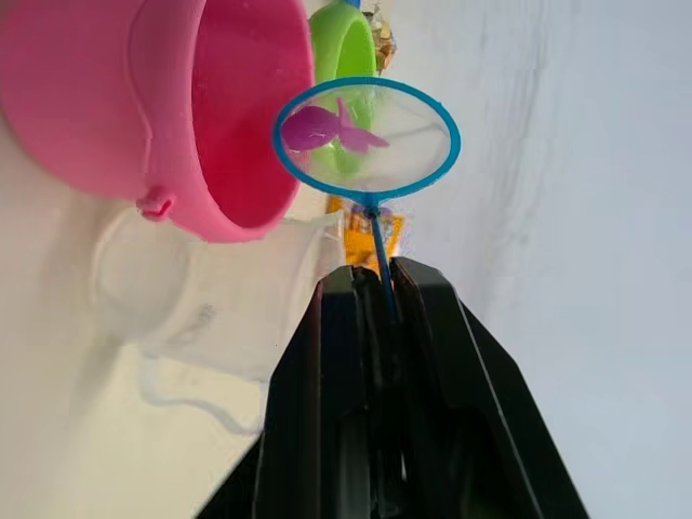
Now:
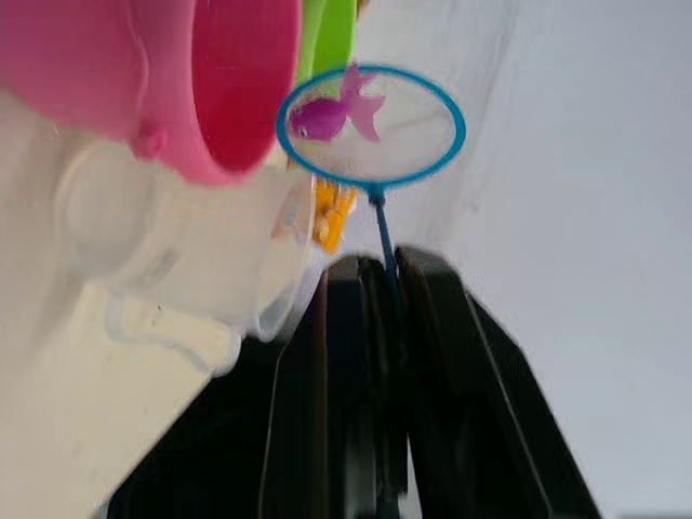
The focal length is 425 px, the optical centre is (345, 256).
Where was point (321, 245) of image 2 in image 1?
hidden
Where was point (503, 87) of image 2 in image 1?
[533, 103]
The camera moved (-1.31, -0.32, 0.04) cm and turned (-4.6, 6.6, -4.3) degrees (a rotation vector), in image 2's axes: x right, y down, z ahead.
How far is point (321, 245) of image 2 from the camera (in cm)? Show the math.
Match in image 1: hidden, so can't triangulate
Depth by eye ~ 44.2 cm
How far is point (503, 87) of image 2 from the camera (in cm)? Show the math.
Match in image 1: (533, 103)
Lens distortion: small
With the camera's turn undone = (533, 103) rotated by (4.6, -6.6, 4.3) degrees = (494, 84)
Disparity in x = 494 - 503 = -9 px, too small to triangulate
Depth by eye ~ 65.1 cm
